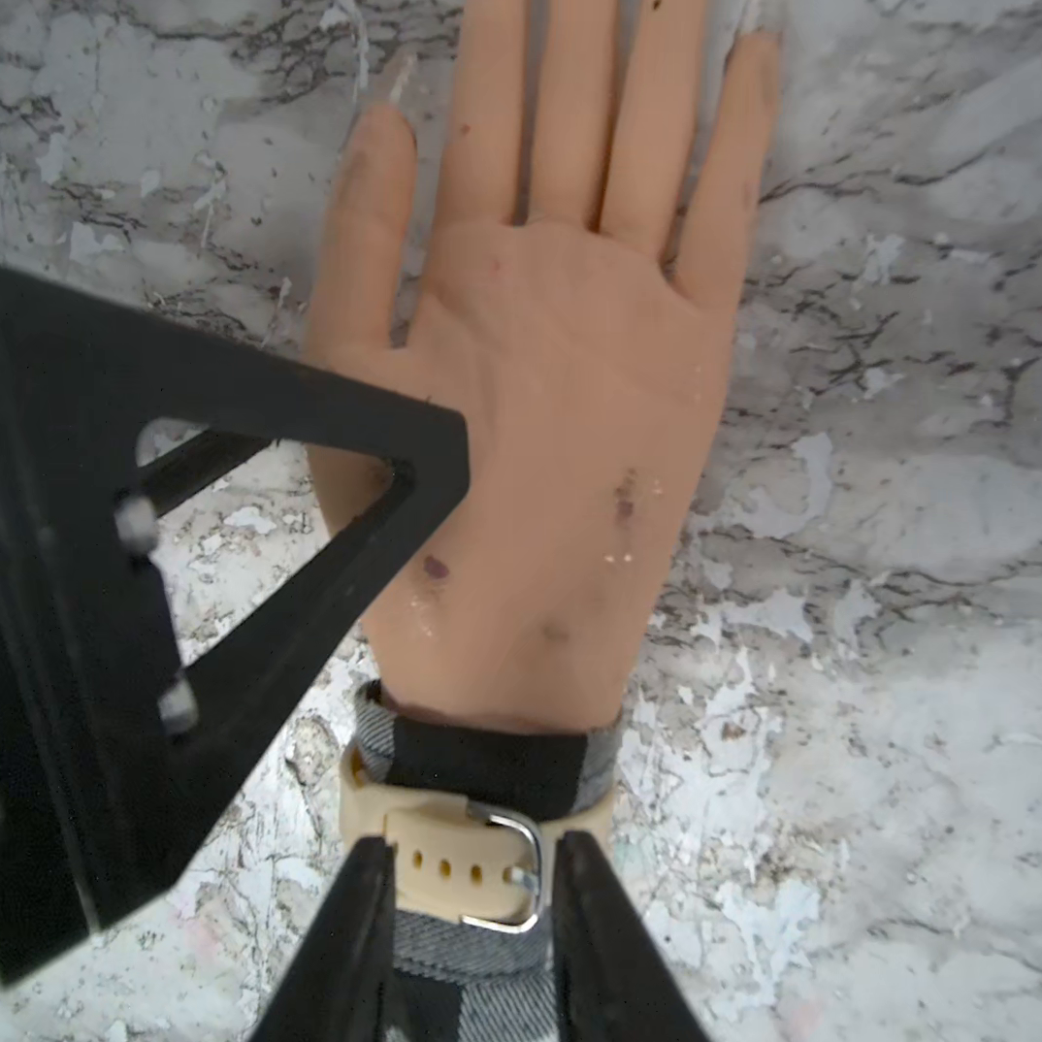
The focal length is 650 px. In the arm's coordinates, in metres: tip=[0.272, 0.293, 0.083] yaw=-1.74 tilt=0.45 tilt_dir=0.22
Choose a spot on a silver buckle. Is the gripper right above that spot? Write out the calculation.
Silver buckle: at (522, 877)
Going straight down, the gripper lands at: (511, 701)
Gap right in the image ≈ 0.007 m
Gap up in the image ≈ -0.011 m
Image right, in the arm's axes = (cos(yaw), sin(yaw)) = (cos(-1.74), sin(-1.74)) = (-0.168, -0.986)
Image up, in the arm's axes = (-sin(yaw), cos(yaw)) = (0.986, -0.168)
Move = gap right × image right + gap up × image up = 0.007 × (-0.168, -0.986) + (-0.011) × (0.986, -0.168) = (-0.012, -0.005) m
New position = tip + move = (0.272, 0.293) + (-0.012, -0.005) = (0.260, 0.288) m
Distance to move = √((-0.012)² + (-0.005)²) = 0.013 m
Lined up (within 0.02 m)? 0.013 < 0.02, so yes
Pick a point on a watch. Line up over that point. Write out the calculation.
Watch: at (459, 871)
Going straight down, the gripper lands at: (511, 701)
Gap right in the image ≈ -0.003 m
Gap up in the image ≈ -0.011 m
Image right, in the arm's axes = (cos(yaw), sin(yaw)) = (cos(-1.74), sin(-1.74)) = (-0.168, -0.986)
Image up, in the arm's axes = (-sin(yaw), cos(yaw)) = (0.986, -0.168)
Move = gap right × image right + gap up × image up = -0.003 × (-0.168, -0.986) + (-0.011) × (0.986, -0.168) = (-0.010, 0.005) m
New position = tip + move = (0.272, 0.293) + (-0.010, 0.005) = (0.262, 0.298) m
Distance to move = √((-0.010)² + 0.005²) = 0.011 m
Lined up before the move (within 0.02 m)? 0.011 < 0.02, so yes
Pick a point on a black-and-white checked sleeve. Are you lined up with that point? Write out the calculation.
Black-and-white checked sleeve: at (478, 1016)
Going straight down, the gripper lands at: (511, 701)
Gap right in the image ≈ 0.000 m
Gap up in the image ≈ -0.036 m
Image right, in the arm's axes = (cos(yaw), sin(yaw)) = (cos(-1.74), sin(-1.74)) = (-0.168, -0.986)
Image up, in the arm's axes = (-sin(yaw), cos(yaw)) = (0.986, -0.168)
Move = gap right × image right + gap up × image up = 0.000 × (-0.168, -0.986) + (-0.036) × (0.986, -0.168) = (-0.035, 0.006) m
New position = tip + move = (0.272, 0.293) + (-0.035, 0.006) = (0.237, 0.299) m
Distance to move = √((-0.035)² + 0.006²) = 0.036 m
Lined up (within 0.02 m)? 0.036 ≥ 0.02, so no
